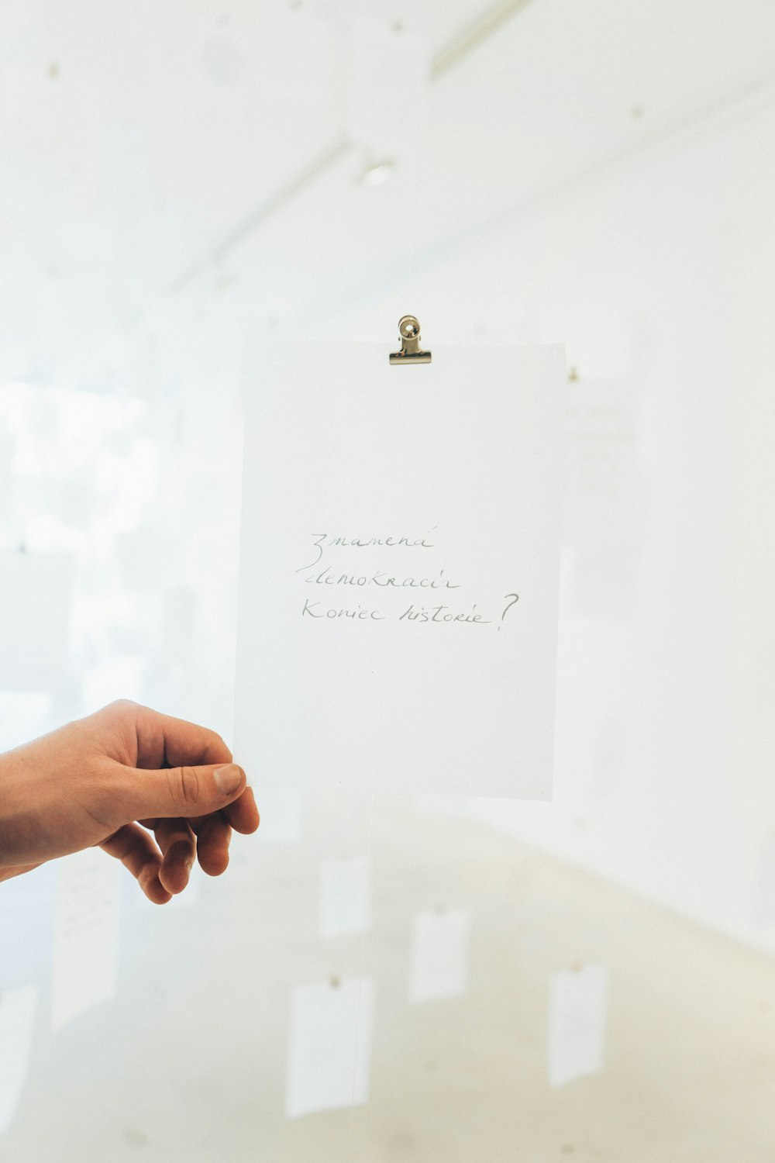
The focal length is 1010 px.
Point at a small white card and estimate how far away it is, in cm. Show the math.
Pixel: (402, 571)
Endpoints: (391, 791), (409, 369)
Apparent size = sqrt((409 - 391)^2 + (791 - 369)^2) = 422 px
True size: about 19.7 cm
Distance from the camera = focal length * true size / apparent size = 1010 * 19.7 / 422 = 47.1 cm
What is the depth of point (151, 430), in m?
0.60
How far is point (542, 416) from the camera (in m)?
0.47
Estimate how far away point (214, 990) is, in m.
0.66
